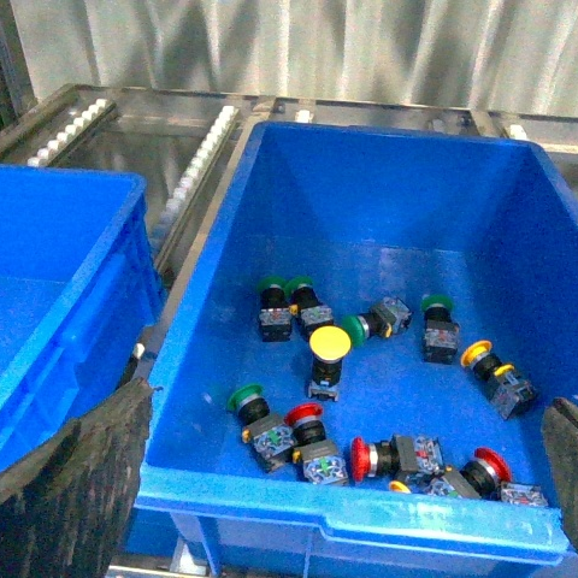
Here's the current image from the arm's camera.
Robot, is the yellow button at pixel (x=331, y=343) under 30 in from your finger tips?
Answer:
Yep
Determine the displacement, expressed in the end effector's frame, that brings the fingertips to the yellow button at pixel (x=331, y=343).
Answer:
Right by 0.9 in; down by 8.8 in; forward by 12.9 in
